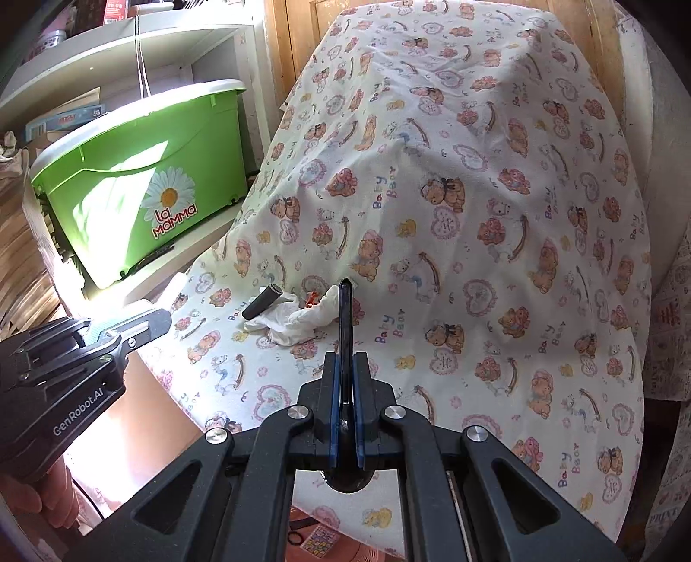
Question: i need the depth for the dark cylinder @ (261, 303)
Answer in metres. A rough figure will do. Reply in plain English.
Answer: From the lens, the dark cylinder @ (261, 303) is about 0.27 meters away.

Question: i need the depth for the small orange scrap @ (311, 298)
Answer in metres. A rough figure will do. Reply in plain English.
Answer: From the lens, the small orange scrap @ (311, 298) is about 0.26 meters away.

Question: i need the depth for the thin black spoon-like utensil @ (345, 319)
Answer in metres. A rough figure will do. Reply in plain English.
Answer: From the lens, the thin black spoon-like utensil @ (345, 319) is about 0.13 meters away.

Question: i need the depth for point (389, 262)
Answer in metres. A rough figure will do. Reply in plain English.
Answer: From the lens, point (389, 262) is about 0.24 meters away.

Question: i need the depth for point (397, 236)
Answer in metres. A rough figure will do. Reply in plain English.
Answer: From the lens, point (397, 236) is about 0.23 meters away.

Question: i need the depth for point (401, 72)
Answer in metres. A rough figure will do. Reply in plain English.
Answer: From the lens, point (401, 72) is about 0.23 meters away.

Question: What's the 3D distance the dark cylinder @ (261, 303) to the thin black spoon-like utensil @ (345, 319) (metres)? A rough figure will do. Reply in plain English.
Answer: Measured point to point, the dark cylinder @ (261, 303) and the thin black spoon-like utensil @ (345, 319) are 0.16 meters apart.

